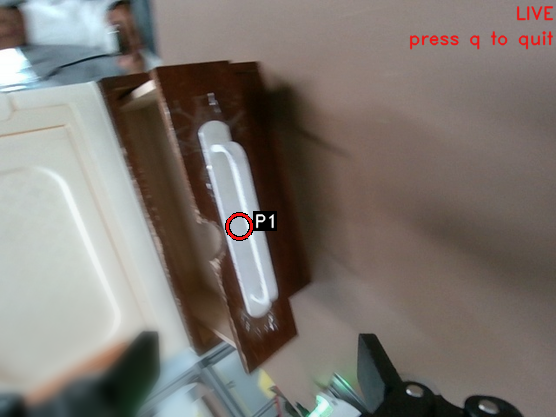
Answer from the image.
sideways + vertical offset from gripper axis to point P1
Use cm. Aiming the tool tip at point P1 without moving forward requires 2.8 cm to the left and 1.0 cm up.
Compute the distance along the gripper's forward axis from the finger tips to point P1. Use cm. The along-axis distance from the fingertips to point P1 works out to 18.1 cm.
